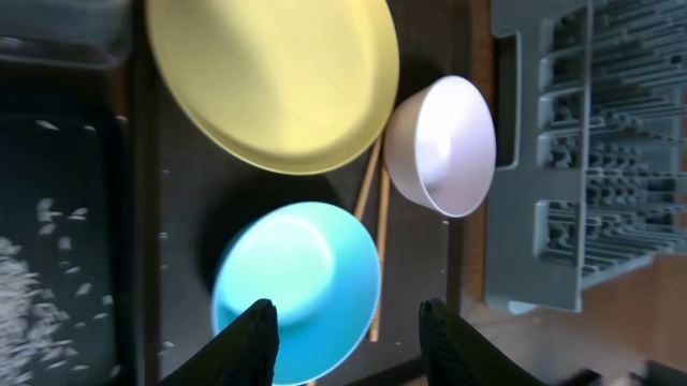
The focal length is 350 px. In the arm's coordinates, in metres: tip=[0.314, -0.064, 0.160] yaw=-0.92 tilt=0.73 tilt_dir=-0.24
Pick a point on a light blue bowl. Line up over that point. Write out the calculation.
Light blue bowl: at (302, 262)
Spot straight below the gripper: (203, 238)
Gap right in the image ≈ 0.070 m
Gap up in the image ≈ -0.023 m
Image right, in the arm's axes = (cos(yaw), sin(yaw)) = (cos(-0.92), sin(-0.92)) = (0.606, -0.796)
Image up, in the arm's axes = (-sin(yaw), cos(yaw)) = (0.796, 0.606)
Move = gap right · image right + gap up · image up = 0.070 · (0.606, -0.796) + (-0.023) · (0.796, 0.606) = (0.024, -0.070) m
New position = tip + move = (0.314, -0.064) + (0.024, -0.070) = (0.338, -0.134) m
Distance to move = √(0.024² + (-0.070)²) = 0.074 m
Lined up before moving (within 0.02 m)? 0.074 ≥ 0.02, so no
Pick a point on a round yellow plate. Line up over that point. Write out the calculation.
Round yellow plate: at (280, 65)
Spot straight below the gripper: (203, 238)
Gap right in the image ≈ 0.053 m
Gap up in the image ≈ 0.123 m
Image right, in the arm's axes = (cos(yaw), sin(yaw)) = (cos(-0.92), sin(-0.92)) = (0.606, -0.796)
Image up, in the arm's axes = (-sin(yaw), cos(yaw)) = (0.796, 0.606)
Move = gap right · image right + gap up · image up = 0.053 · (0.606, -0.796) + 0.123 · (0.796, 0.606) = (0.130, 0.032) m
New position = tip + move = (0.314, -0.064) + (0.130, 0.032) = (0.444, -0.032) m
Distance to move = √(0.130² + 0.032²) = 0.134 m
Lined up before moving (within 0.02 m)? 0.134 ≥ 0.02, so no
